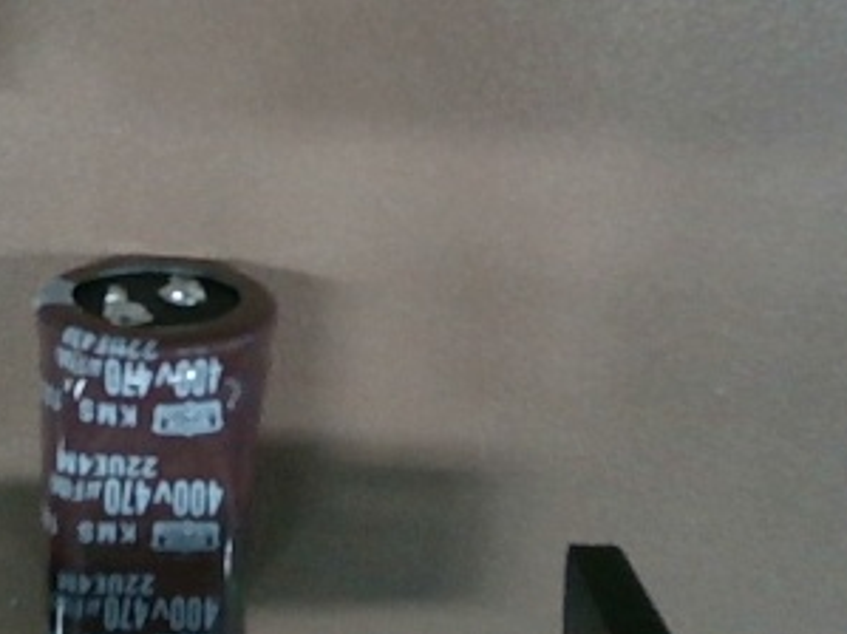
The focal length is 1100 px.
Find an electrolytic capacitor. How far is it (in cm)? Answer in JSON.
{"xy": [154, 505], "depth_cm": 13.2}
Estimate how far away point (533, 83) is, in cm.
14.6
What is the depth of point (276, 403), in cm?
15.8
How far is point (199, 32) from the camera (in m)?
0.143
